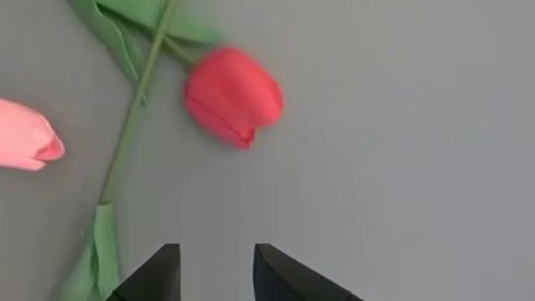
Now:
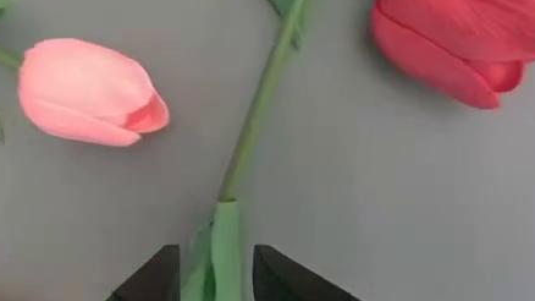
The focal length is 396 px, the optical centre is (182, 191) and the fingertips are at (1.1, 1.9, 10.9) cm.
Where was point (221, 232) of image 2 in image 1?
[101, 225]
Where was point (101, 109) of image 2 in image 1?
[17, 145]
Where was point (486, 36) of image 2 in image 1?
[236, 114]
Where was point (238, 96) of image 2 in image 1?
[109, 136]
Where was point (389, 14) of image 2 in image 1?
[191, 95]
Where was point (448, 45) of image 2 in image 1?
[220, 117]
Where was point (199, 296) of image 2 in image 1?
[88, 268]
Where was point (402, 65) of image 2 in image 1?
[202, 123]
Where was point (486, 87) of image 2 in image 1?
[240, 140]
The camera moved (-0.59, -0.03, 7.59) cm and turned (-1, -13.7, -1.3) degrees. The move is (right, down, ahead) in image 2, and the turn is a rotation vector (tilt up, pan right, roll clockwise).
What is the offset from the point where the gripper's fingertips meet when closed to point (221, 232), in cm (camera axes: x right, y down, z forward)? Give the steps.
Same point in image 1: (101, 225)
Lens distortion: small
With the camera's turn undone = (101, 225) rotated by (1, 13.7, 1.3) degrees = (196, 217)
Parallax in x = 196 - 221 = -25 px
Pixels from centre = 196 - 182 = 14 px
Depth = (focal length * move right - pixels from centre * move ahead) / parallax = (396 * (-0.59) - 14 * 7.59) / (-25) = (-233.64 - 106.26) / (-25) = -339.9 / (-25) = 13.6 cm
Right of the camera = (x - centre x) * depth / focal length = (221 - 182) * 13.6 / 396 = 1.3 cm
Down from the camera = (y - centre y) * depth / focal length = (232 - 191) * 13.6 / 396 = 1.4 cm
Offset = (right, down, depth) - fingertips = (1.3, 1.4, 13.6) - (1.1, 1.9, 10.9) = (0.2, -0.5, 2.7) cm
Would closing now pinch that exact spot? no
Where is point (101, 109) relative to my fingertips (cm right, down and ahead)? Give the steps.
Same point in image 1: (17, 145)
Lens distortion: small
With the camera's turn undone = (17, 145) rotated by (1, 13.7, 1.3) degrees = (121, 139)
Parallax in y = 139 - 109 = 30 px
Pixels from centre = 139 - 191 = -52 px
Depth = (focal length * move down - pixels from centre * move ahead) / parallax = (396 * (-0.03) - (-52) * 7.59) / 30 = (-11.88 - (-394.68)) / 30 = 382.8 / 30 = 12.8 cm
Right of the camera = (x - centre x) * depth / focal length = (101 - 182) * 12.8 / 396 = -2.6 cm
Down from the camera = (y - centre y) * depth / focal length = (109 - 191) * 12.8 / 396 = -2.7 cm
Offset = (right, down, depth) - fingertips = (-2.6, -2.7, 12.8) - (1.1, 1.9, 10.9) = (-3.7, -4.6, 1.9) cm
Would closing now pinch that exact spot? no
